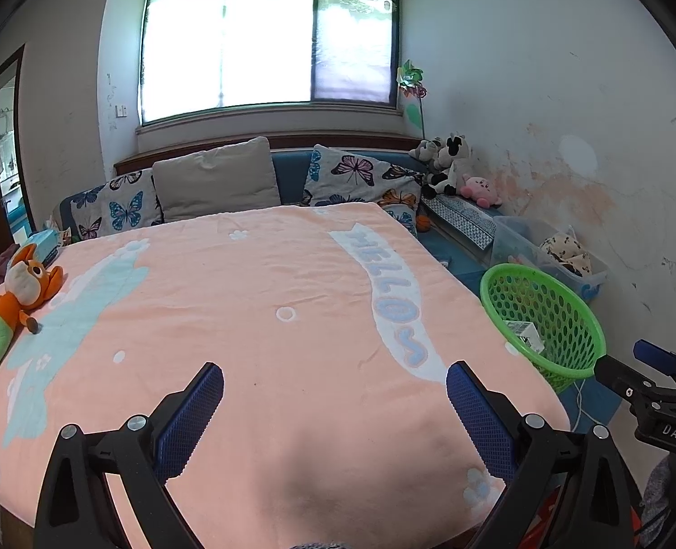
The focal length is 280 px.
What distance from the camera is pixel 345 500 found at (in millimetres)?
160

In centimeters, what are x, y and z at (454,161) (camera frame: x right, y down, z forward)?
(60.6, -58.9, 127.1)

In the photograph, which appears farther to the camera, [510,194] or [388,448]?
[510,194]

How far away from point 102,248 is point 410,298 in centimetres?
69.4

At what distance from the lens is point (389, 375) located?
27.1cm

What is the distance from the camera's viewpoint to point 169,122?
1.55m

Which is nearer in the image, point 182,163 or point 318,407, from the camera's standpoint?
point 318,407

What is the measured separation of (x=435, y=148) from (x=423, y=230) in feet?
1.65

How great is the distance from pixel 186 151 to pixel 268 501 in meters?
1.81

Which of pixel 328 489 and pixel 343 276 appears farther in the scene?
pixel 343 276

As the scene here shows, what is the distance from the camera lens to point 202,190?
1.13 metres

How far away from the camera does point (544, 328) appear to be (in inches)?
18.14

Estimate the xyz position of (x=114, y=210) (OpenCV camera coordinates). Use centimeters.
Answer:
(-109.4, -33.2, 101.5)

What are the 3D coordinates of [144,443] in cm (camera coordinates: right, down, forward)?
(-5.4, 4.6, 5.2)

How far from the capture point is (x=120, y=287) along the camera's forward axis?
0.38m

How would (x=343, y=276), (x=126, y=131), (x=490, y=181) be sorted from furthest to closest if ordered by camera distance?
(x=126, y=131)
(x=490, y=181)
(x=343, y=276)

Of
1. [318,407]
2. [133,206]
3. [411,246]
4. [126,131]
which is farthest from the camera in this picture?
[126,131]

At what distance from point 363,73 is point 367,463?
2.39 meters

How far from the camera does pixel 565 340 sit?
404mm

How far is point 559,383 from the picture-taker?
0.27 metres

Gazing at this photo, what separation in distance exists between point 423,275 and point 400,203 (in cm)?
97.5

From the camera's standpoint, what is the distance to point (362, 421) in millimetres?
223

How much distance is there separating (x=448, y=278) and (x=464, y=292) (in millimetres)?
42
